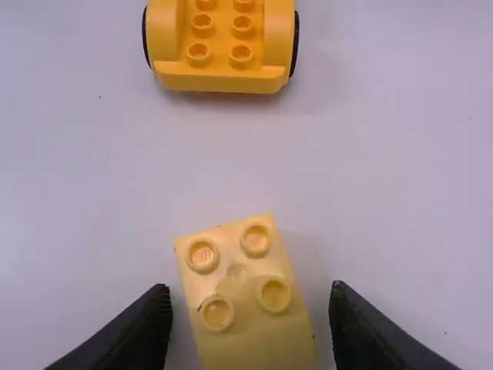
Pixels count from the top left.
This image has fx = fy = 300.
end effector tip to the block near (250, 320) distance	14 millimetres
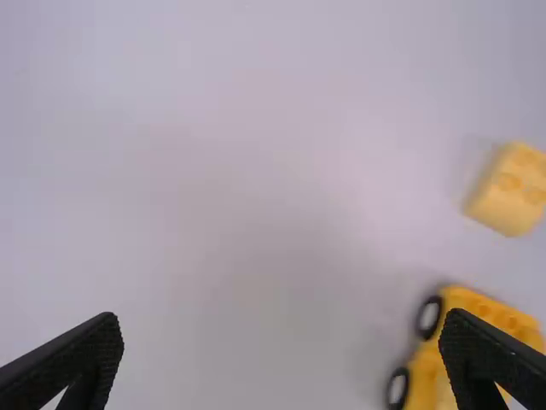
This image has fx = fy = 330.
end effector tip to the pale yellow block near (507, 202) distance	164 millimetres
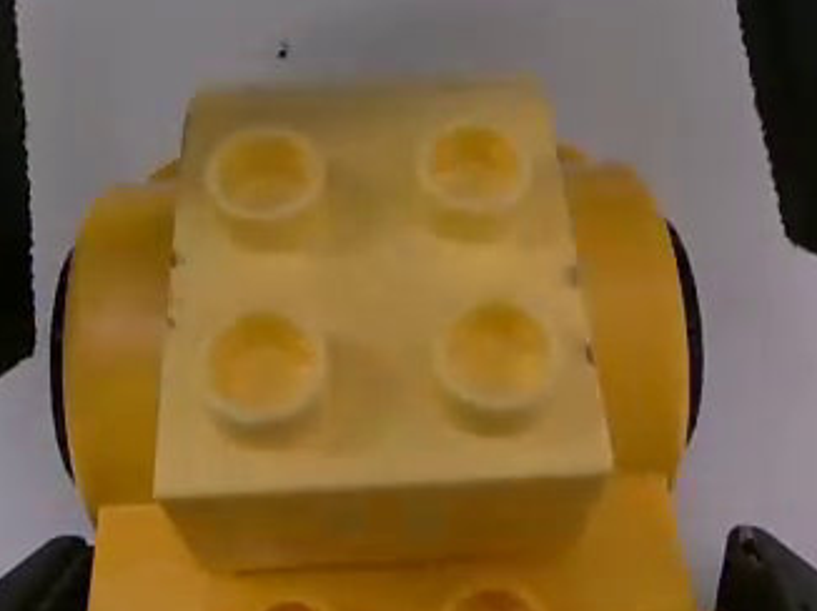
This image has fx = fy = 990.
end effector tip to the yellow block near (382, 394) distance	32 millimetres
